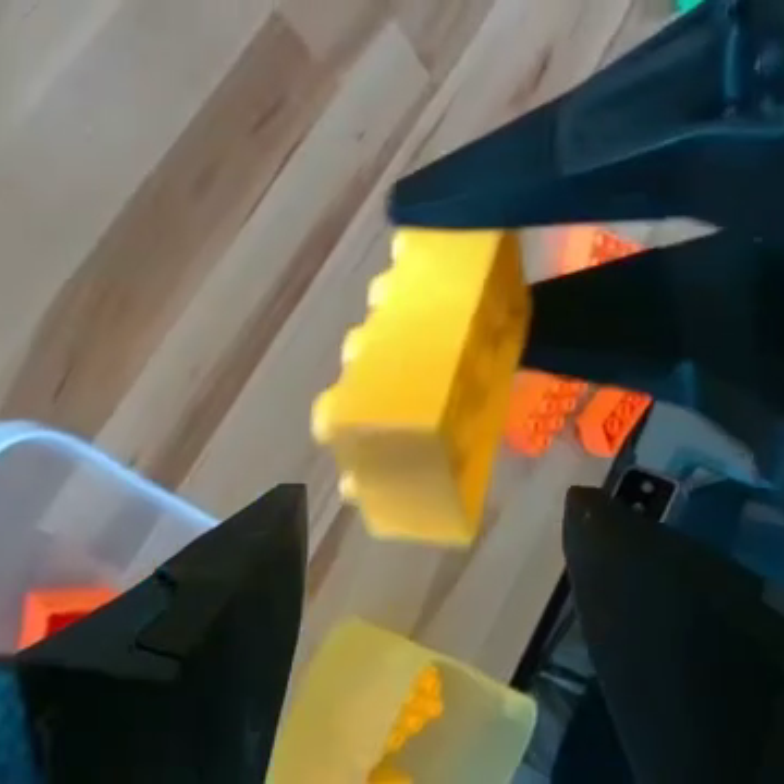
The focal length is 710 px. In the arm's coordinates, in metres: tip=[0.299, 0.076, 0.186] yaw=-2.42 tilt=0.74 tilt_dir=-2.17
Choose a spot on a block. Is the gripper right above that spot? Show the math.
Block: at (425, 390)
Going straight down, the gripper lands at: (44, 375)
Offset right in the picture ~ 0.009 m
Offset up in the picture ~ 0.018 m, ignoring height (the point only appears below the landing spot because of the viewpoint)
Picture right, in the arm's axes = (cos(yaw), sin(yaw)) = (cos(-2.42), sin(-2.42)) = (-0.751, -0.661)
Picture up, in the arm's axes = (-sin(yaw), cos(yaw)) = (0.661, -0.751)
Move = offset right * picture right + offset up * picture up = 0.009 * (-0.751, -0.661) + 0.018 * (0.661, -0.751) = (0.005, -0.019) m
New position = tip + move = (0.299, 0.076) + (0.005, -0.019) = (0.304, 0.057) m
Length of the move = sqrt(0.005**2 + (-0.019)**2) = 0.01965 m
Lined up (within 0.02 m)? 0.01965 < 0.02, so yes
